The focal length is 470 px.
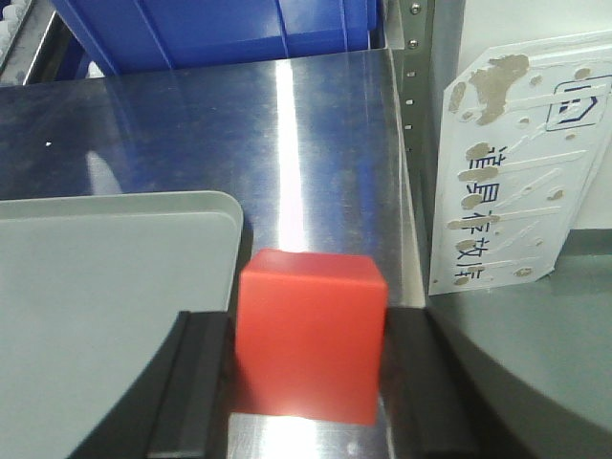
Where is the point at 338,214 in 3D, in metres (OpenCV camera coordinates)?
(0.026, 0.001, 0.368)

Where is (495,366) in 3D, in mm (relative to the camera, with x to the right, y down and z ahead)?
(34, 28, 85)

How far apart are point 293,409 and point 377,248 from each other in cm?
24.4

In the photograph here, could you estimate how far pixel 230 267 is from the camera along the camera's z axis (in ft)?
1.076

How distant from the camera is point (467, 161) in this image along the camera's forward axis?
0.861 m

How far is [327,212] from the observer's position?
37.1 cm

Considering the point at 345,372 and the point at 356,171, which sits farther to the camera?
the point at 356,171

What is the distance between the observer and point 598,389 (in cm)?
97.8

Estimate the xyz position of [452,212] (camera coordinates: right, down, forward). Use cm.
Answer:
(29.7, 0.0, 95.9)

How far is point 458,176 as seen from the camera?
2.911 feet

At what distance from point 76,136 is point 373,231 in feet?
1.069

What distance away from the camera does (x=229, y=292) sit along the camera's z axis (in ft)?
1.052

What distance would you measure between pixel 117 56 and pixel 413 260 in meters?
0.415

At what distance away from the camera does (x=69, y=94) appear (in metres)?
0.540

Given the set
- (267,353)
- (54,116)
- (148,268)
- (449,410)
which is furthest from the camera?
(54,116)

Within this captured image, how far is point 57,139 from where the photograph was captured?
48.7cm

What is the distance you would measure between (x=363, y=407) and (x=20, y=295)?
13.26 inches

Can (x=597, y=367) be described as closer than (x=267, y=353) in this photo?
No

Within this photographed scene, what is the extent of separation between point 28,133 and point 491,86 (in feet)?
2.118

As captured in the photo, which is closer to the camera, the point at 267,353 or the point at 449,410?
the point at 449,410

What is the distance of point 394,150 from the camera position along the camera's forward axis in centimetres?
40.3

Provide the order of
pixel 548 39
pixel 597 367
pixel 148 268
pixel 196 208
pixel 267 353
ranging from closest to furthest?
pixel 267 353
pixel 148 268
pixel 196 208
pixel 548 39
pixel 597 367

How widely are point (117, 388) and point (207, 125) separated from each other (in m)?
0.256
